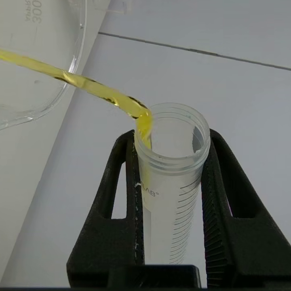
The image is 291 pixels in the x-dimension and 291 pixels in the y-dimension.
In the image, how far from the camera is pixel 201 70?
0.408 m

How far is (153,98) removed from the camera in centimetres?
39.6

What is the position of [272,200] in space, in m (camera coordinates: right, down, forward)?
(0.167, 0.072, 0.343)

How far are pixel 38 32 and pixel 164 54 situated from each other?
0.675ft

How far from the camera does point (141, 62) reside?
0.417 meters

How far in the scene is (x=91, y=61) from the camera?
1.376 feet

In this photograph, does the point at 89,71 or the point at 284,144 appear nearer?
the point at 284,144

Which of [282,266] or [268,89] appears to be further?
[268,89]

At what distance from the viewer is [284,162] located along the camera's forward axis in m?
0.359

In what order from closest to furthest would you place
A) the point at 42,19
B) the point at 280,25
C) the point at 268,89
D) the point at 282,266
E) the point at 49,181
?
1. the point at 282,266
2. the point at 42,19
3. the point at 49,181
4. the point at 268,89
5. the point at 280,25

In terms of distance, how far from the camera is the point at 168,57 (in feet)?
1.371

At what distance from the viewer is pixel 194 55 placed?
1.369 ft

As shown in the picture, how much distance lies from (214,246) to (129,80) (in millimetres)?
332

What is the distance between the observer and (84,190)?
356 mm

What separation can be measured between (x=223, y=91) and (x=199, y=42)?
3.64 inches

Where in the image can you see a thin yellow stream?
(80,83)

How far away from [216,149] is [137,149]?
4.7 centimetres

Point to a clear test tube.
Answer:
[171,170]

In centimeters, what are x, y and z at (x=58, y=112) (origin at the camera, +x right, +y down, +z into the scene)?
(-11.7, -4.4, 35.7)
